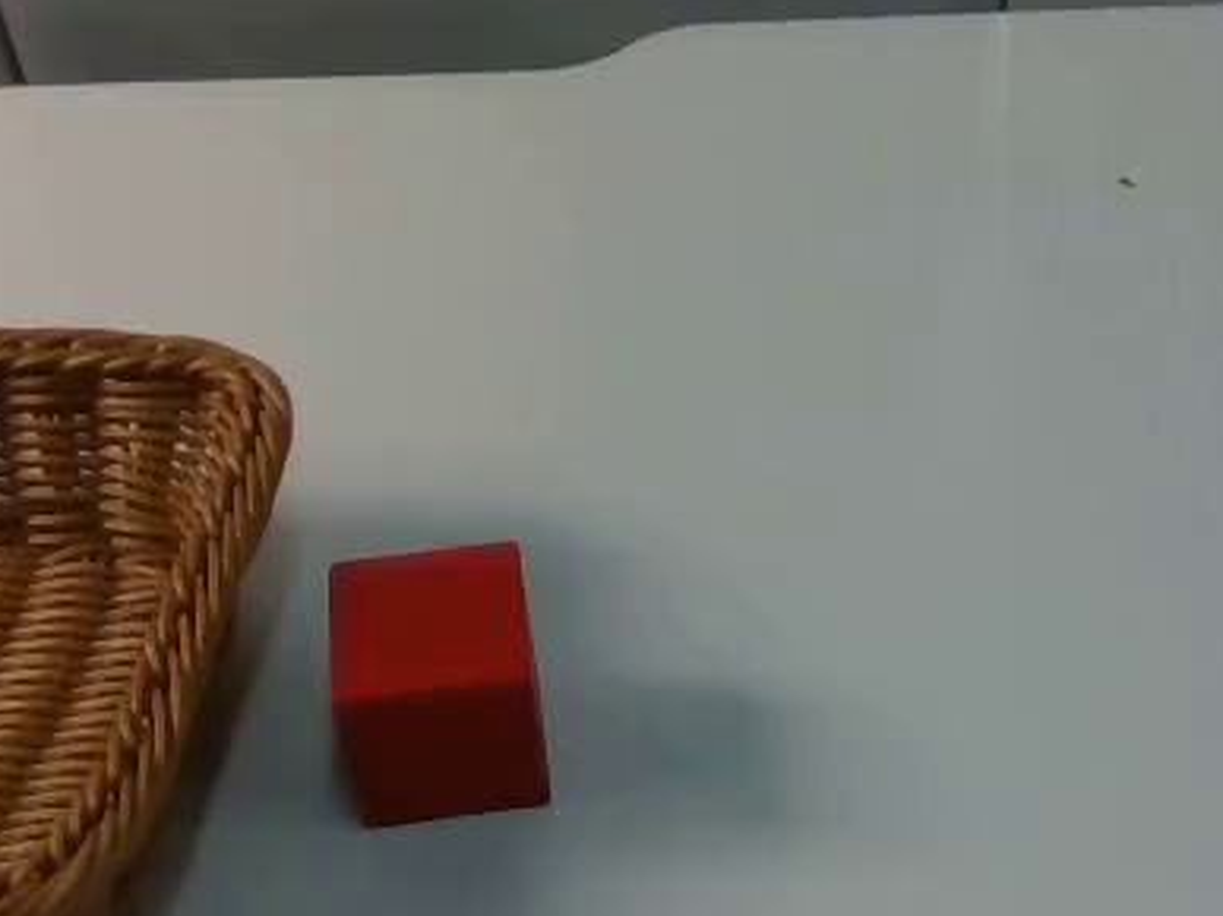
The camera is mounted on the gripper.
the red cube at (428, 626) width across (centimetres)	4.8
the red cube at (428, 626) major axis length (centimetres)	6.8
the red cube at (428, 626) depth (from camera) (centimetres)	47.2
